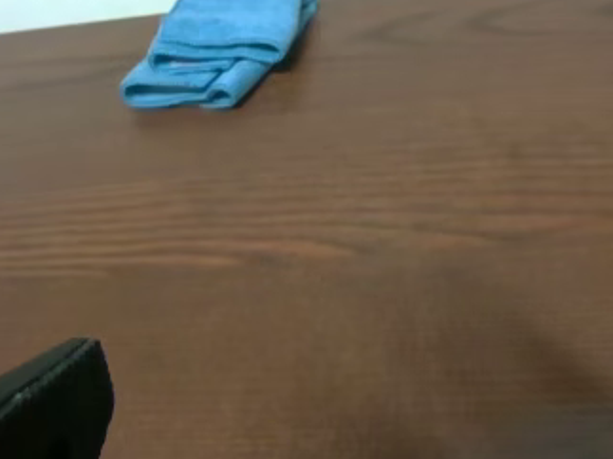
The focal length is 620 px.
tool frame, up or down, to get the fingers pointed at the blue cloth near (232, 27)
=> down
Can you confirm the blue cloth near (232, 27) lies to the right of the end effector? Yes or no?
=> no
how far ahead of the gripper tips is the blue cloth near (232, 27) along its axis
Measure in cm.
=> 41.0
